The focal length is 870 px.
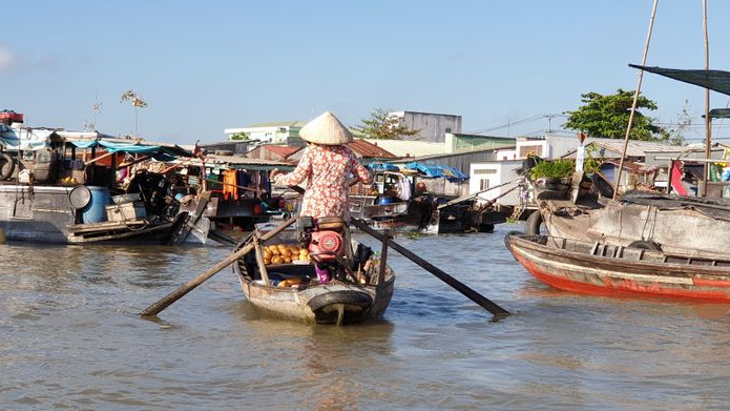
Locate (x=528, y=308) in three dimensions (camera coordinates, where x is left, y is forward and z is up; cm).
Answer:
(-203, 1083, -128)

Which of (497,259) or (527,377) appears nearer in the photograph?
(527,377)

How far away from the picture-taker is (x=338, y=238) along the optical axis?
8219 mm

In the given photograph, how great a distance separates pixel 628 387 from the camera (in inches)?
266

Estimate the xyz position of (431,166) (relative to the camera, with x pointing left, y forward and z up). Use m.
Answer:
(-2.58, 33.93, 1.52)

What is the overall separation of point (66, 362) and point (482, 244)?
1613cm

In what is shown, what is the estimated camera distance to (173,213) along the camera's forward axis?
18.9 metres

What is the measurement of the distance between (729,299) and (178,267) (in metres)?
8.65

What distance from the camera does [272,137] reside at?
67.2 metres

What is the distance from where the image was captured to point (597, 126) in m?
40.1

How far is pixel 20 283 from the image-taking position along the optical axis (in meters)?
11.8

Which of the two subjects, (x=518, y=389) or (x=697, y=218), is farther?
(x=697, y=218)

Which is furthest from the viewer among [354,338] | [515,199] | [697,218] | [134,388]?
[515,199]

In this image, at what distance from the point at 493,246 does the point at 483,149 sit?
21.6 metres

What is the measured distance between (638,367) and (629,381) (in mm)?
579

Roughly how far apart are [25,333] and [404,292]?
516cm

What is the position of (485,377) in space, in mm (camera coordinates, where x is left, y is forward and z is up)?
(-964, 6961, -1375)

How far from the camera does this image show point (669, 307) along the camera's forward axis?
10790 mm

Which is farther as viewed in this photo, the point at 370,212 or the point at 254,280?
the point at 370,212

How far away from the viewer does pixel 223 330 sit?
8.76 metres

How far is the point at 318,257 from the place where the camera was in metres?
8.30

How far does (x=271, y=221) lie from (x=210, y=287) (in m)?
13.8

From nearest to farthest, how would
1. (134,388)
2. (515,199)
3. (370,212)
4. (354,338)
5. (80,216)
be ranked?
1. (134,388)
2. (354,338)
3. (80,216)
4. (370,212)
5. (515,199)
